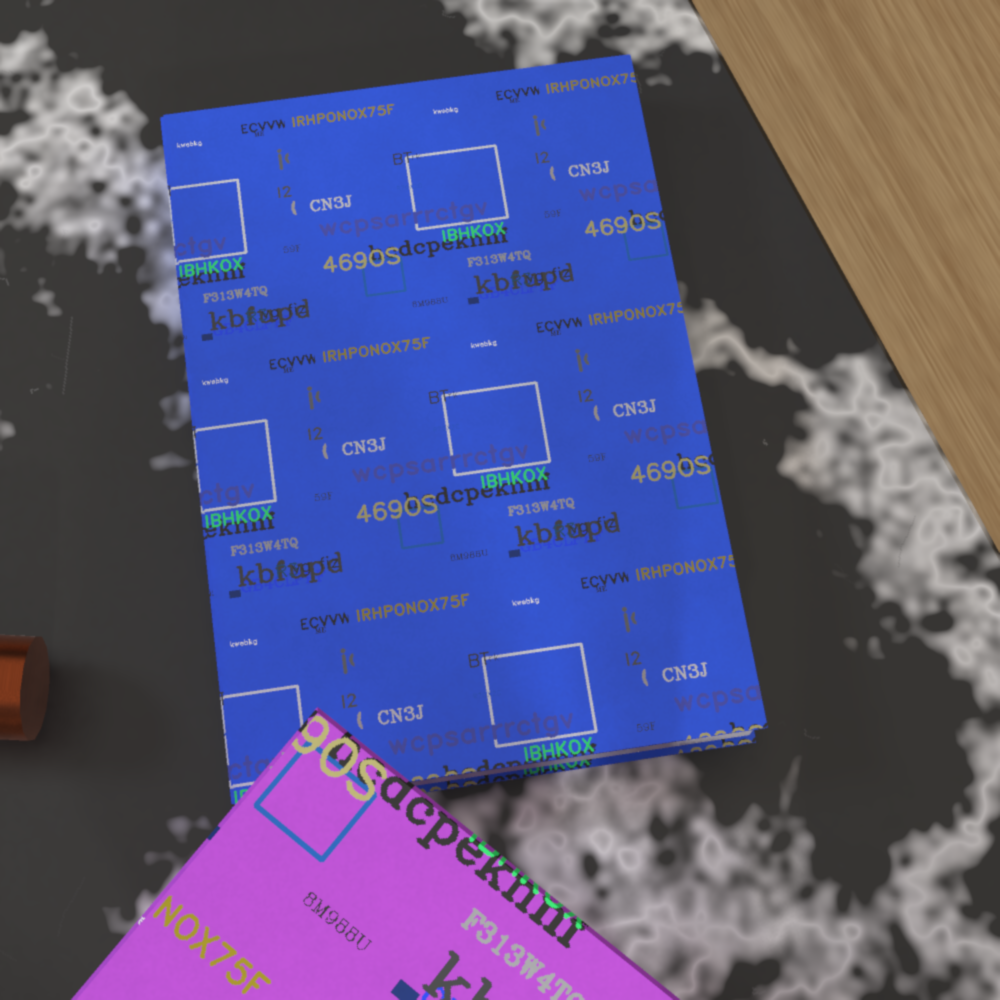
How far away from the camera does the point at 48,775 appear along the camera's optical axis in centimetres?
45.0

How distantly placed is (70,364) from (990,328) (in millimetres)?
855

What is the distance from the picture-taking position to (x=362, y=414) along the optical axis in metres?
0.460

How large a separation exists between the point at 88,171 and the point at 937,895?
1.017 feet

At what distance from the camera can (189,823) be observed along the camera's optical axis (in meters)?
0.446

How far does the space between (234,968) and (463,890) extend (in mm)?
36

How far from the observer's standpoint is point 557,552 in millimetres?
448

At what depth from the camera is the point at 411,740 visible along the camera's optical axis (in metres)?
0.432

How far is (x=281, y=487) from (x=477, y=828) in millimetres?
102

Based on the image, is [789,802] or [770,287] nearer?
[789,802]

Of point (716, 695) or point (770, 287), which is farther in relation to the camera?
point (770, 287)

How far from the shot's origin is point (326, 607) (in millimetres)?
443

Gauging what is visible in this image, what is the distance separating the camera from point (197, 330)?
467mm

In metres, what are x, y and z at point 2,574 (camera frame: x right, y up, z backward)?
(-0.134, -0.020, -0.467)

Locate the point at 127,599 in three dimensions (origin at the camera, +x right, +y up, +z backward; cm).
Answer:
(-10.0, -2.7, -46.5)

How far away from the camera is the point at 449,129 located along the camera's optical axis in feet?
1.599

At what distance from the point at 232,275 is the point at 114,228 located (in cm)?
5.0

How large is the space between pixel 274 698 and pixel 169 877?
0.178 feet

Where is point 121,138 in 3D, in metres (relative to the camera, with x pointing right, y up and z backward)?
(-0.111, 0.106, -0.509)

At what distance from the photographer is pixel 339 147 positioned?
48.5 cm

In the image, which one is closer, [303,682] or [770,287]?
[303,682]
